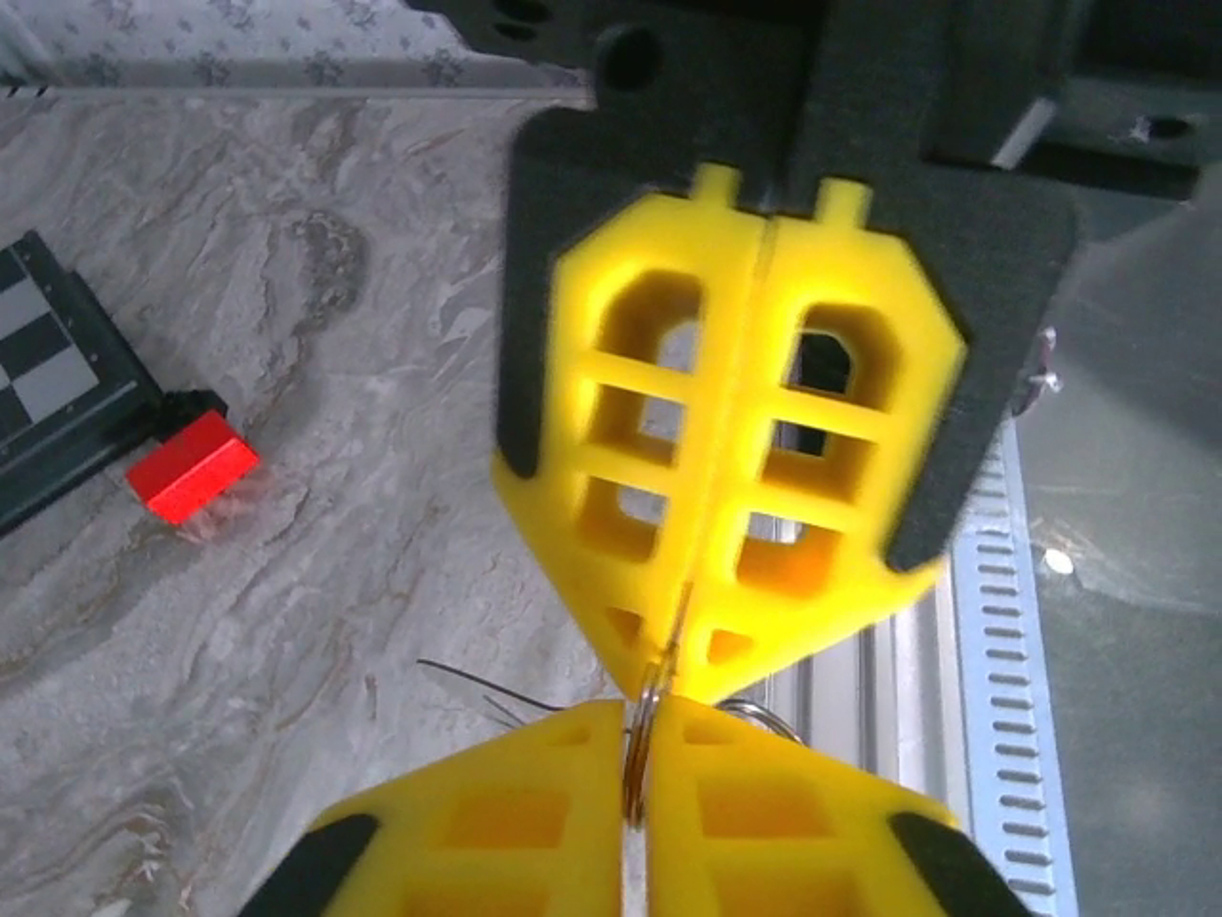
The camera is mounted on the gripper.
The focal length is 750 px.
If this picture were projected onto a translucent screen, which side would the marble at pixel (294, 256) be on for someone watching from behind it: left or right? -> right
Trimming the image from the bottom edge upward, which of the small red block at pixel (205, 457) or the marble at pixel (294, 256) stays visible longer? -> the marble
